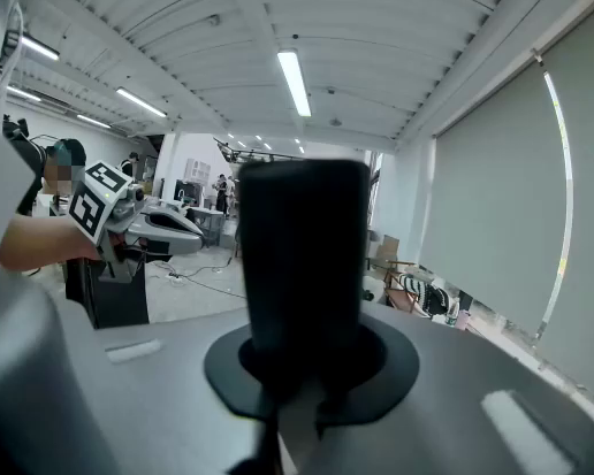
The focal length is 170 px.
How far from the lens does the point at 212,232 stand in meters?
3.916

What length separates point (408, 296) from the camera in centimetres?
175.9

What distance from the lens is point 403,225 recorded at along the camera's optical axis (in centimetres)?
230.4

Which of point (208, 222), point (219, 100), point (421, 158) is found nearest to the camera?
point (421, 158)

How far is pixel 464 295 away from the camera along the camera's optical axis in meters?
1.140

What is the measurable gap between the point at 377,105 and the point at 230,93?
7.821 feet

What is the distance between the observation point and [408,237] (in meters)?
2.099

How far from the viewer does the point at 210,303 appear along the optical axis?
194.0 centimetres

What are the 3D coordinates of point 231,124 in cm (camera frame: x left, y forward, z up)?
(159.1, 349.5, 255.4)

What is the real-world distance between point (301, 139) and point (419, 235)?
9.377ft

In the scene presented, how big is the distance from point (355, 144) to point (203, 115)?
318.1 centimetres

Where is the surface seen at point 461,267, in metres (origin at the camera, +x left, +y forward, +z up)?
(-1.483, 1.203, -0.331)

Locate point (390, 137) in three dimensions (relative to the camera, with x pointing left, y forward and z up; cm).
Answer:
(-180.9, 274.9, 194.1)

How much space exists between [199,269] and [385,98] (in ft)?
12.283

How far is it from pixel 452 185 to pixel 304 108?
213.4 cm

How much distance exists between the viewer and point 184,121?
3.621 m

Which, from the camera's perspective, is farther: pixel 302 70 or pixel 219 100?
pixel 219 100

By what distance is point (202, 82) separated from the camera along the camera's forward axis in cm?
198.6

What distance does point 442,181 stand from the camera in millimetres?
1617

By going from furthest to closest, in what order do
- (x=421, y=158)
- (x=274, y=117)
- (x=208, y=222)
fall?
1. (x=208, y=222)
2. (x=274, y=117)
3. (x=421, y=158)

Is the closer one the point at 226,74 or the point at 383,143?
the point at 226,74

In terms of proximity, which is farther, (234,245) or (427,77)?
(234,245)

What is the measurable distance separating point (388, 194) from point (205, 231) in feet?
13.313
